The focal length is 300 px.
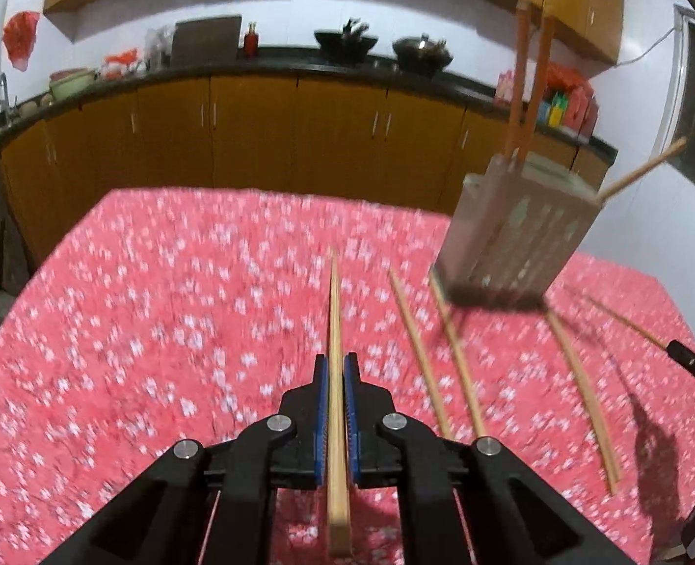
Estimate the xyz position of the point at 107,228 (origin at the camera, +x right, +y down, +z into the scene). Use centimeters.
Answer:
(-28.6, -6.7, 27.5)

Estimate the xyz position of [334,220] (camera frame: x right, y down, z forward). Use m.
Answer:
(-0.014, -0.071, 0.344)

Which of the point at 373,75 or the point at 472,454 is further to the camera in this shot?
the point at 373,75

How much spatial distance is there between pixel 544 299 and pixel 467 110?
1199 mm

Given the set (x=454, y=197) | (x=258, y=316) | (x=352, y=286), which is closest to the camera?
(x=258, y=316)

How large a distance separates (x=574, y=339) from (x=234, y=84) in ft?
4.413

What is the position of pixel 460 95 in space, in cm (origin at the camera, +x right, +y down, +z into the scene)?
(50.8, -82.6, 109.3)

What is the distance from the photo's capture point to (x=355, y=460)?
6.6cm

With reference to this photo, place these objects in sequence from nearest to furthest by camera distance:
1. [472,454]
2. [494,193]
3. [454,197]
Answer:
1. [472,454]
2. [494,193]
3. [454,197]

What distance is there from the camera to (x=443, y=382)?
209mm

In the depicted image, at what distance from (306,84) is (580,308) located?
1203mm

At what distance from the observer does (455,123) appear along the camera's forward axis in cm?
118.6

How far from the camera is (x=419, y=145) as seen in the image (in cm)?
125.9

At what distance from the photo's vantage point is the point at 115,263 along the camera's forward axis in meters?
0.238

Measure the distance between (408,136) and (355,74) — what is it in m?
0.368

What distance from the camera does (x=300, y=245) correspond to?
301 millimetres

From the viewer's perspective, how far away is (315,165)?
129.9 cm

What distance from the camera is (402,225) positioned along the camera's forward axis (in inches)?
14.26

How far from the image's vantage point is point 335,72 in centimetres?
101.3

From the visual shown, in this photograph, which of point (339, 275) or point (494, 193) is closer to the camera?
point (494, 193)

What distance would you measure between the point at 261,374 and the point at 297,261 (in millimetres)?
123

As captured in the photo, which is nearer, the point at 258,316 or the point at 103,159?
the point at 258,316

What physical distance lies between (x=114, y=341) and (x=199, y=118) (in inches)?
49.41
